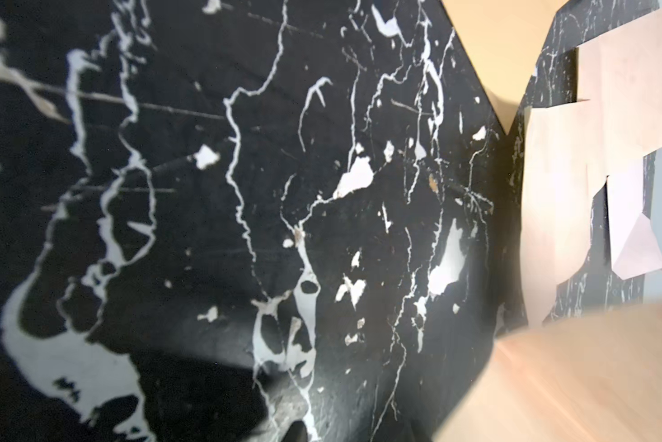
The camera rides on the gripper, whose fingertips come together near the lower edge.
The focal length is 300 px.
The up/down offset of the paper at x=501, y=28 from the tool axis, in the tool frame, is 12.4 cm up.
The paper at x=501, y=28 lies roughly 22.1 cm from the fingertips.
